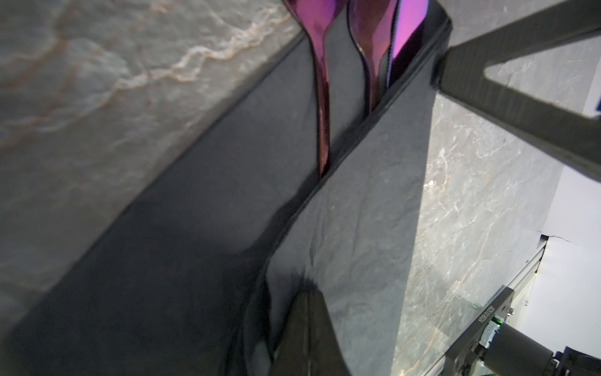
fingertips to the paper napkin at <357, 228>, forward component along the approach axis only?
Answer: Only counting the approach direction, the paper napkin at <357, 228> is forward of the fingertip plane by 0.018 m.
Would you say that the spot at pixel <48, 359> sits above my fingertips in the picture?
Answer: No.
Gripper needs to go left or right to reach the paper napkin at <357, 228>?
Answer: From the hand's current position, the paper napkin at <357, 228> is to the right.
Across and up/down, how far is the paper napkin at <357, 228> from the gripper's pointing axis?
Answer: The in-plane displacement from the gripper axis to the paper napkin at <357, 228> amounts to 0.026 m right and 0.026 m up.
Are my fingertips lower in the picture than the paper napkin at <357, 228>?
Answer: Yes.
